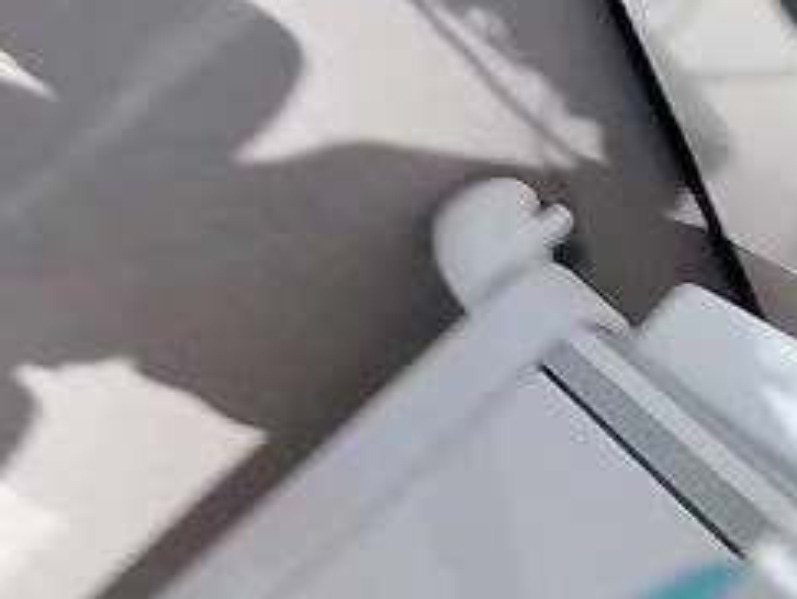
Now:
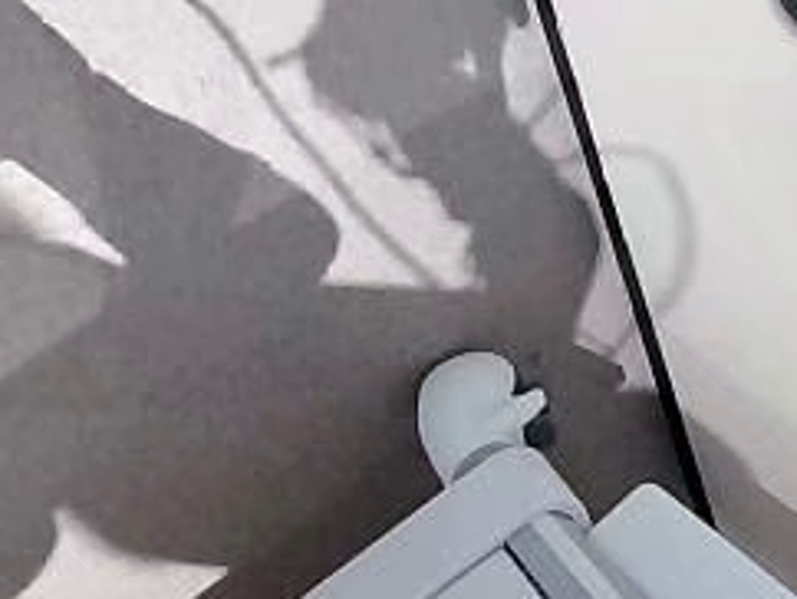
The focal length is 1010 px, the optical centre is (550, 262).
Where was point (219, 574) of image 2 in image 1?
[252, 436]
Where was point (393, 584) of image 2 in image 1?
[426, 418]
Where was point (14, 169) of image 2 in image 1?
out of view
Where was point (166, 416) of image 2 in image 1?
[160, 277]
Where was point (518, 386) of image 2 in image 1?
[541, 207]
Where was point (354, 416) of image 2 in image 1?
[368, 259]
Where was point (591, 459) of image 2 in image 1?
[625, 278]
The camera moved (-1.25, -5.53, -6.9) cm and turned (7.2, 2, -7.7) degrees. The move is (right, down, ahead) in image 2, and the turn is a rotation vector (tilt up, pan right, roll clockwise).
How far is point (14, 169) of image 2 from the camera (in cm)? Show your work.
Same point in image 1: out of view, so can't triangulate
Estimated depth ≈ 65.9 cm
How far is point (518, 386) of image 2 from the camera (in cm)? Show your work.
Same point in image 1: (541, 207)
Lens distortion: small
Corrected for the turn = (541, 207) rotated by (-7.2, -2, 7.7) degrees = (505, 331)
Shift in y = 331 - 386 = -55 px
Pixels from centre = 331 - 262 = 69 px
Depth = (focal length × move down - pixels from centre × move ahead) / shift = (1010 × (-5.53) - 69 × (-6.9)) / (-55) = (-5585.3 - (-476.1)) / (-55) = -5109.2 / (-55) = 92.9 cm
